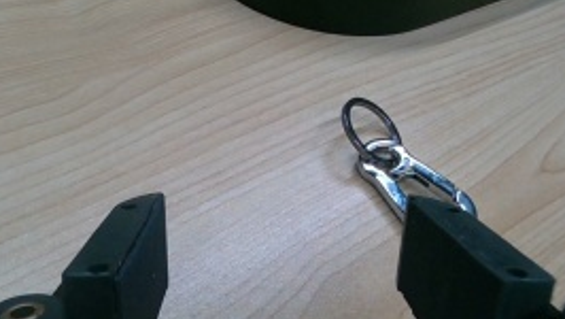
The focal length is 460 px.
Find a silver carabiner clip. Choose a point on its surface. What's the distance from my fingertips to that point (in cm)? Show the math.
Where the fingertips would meet: at (281, 228), depth ≈ 11.2 cm
Silver carabiner clip: at (387, 166), depth ≈ 16.8 cm
Forward = object depth - fingertip depth = 16.8 - 11.2 = 5.6 cm
Right of the fingertips ≈ 4.4 cm
Down from the fingertips ≈ -1.9 cm
Straight-line distance = sqrt(forward^2 + right^2 + down^2) = sqrt(5.6^2 + 4.4^2 + (-1.9)^2) = 7.4 cm
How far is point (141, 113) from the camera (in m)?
0.18
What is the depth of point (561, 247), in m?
0.16
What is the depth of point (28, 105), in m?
0.18
